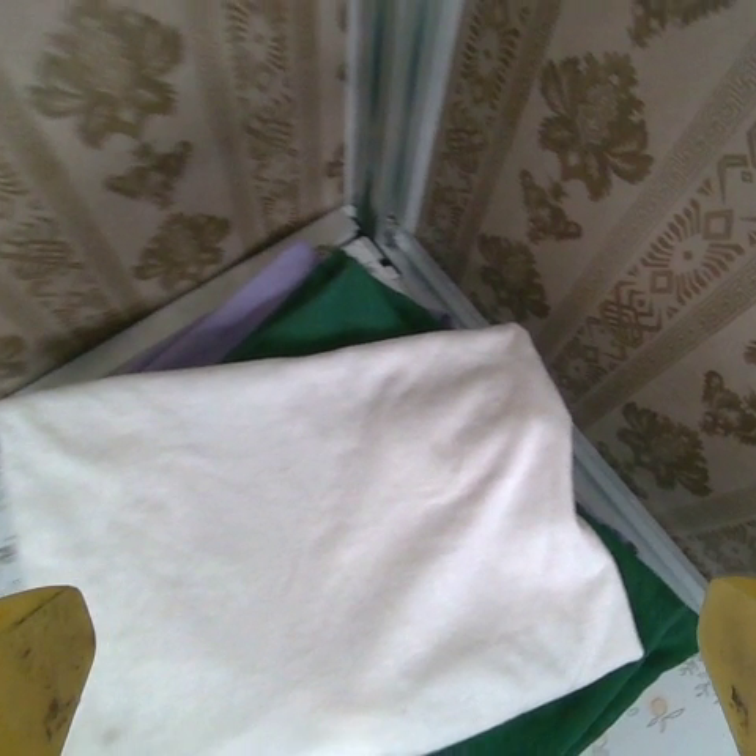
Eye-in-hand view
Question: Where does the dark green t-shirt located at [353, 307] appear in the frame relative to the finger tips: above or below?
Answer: Above.

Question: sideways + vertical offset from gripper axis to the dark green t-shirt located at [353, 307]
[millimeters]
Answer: 19 millimeters left and 41 millimeters down.

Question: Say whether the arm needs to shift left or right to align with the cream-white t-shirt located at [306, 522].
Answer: Left.

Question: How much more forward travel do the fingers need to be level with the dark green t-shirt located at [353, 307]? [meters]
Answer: 0.27 meters.

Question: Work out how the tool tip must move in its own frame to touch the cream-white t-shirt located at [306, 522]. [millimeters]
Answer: 40 millimeters left, 117 millimeters down and 170 millimeters forward.

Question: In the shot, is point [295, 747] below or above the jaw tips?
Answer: Below.

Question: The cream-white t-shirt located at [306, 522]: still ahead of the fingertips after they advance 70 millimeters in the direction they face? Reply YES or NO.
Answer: YES.

